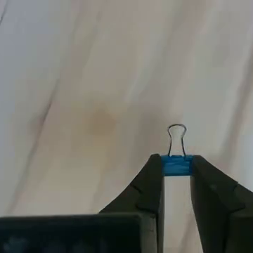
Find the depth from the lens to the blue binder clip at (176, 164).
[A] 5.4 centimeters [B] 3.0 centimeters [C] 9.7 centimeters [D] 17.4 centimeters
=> [C] 9.7 centimeters
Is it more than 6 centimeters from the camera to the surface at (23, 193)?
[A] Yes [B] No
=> [A] Yes
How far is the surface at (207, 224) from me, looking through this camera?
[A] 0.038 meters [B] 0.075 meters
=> [B] 0.075 meters
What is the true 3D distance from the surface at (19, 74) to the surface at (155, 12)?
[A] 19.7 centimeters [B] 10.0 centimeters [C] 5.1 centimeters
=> [B] 10.0 centimeters
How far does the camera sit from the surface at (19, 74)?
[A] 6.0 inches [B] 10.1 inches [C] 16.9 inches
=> [A] 6.0 inches
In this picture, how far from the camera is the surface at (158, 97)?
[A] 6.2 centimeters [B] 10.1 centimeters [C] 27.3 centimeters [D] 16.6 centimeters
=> [D] 16.6 centimeters
